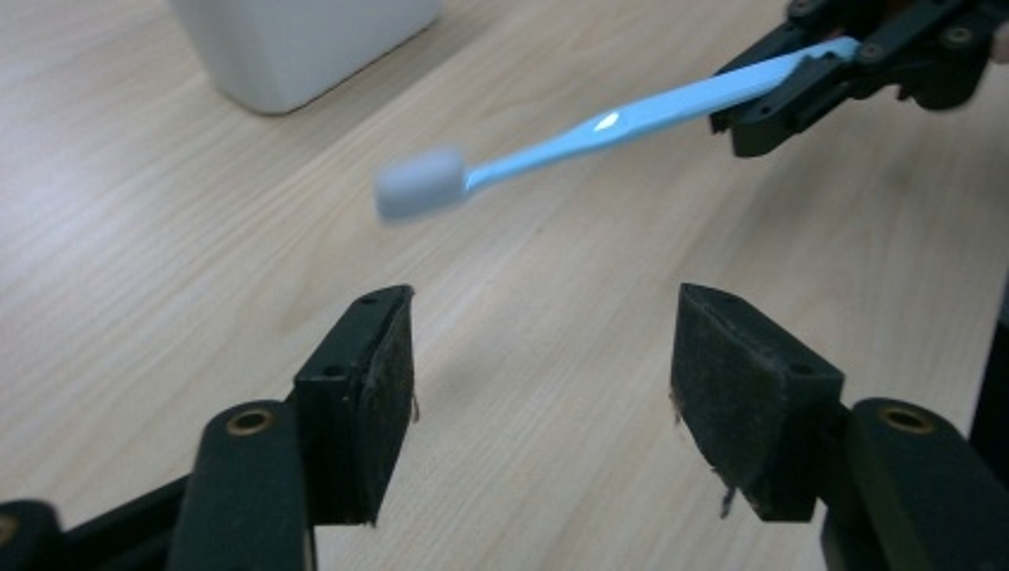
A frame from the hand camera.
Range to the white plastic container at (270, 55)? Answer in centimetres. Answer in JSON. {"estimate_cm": 24.8}
